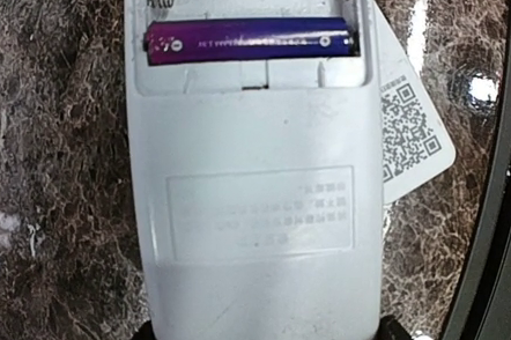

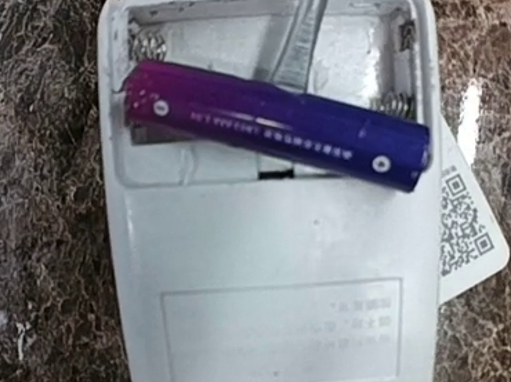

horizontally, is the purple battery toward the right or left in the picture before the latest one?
Left
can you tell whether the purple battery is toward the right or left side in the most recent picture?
Right
